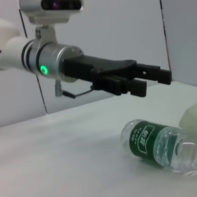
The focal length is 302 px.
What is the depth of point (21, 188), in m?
0.47
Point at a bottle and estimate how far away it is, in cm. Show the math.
Position in the image: (174, 147)
Endpoints: (166, 168), (183, 130)
Apparent size = sqrt((183 - 166)^2 + (168 - 130)^2) = 42 px
Actual size ≈ 6.0 cm
Depth = focal length * actual size / apparent size = 302 * 6.0 / 42 = 43.1 cm
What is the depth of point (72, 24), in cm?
84.0
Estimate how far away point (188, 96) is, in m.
0.78
